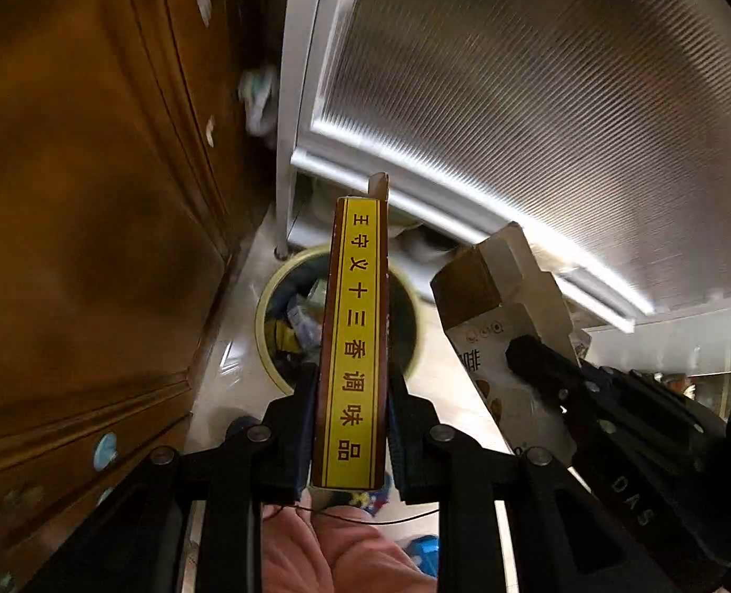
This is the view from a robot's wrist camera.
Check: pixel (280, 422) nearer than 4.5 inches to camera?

yep

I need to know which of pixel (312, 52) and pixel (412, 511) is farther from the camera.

pixel (412, 511)

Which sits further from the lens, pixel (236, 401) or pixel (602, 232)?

pixel (236, 401)

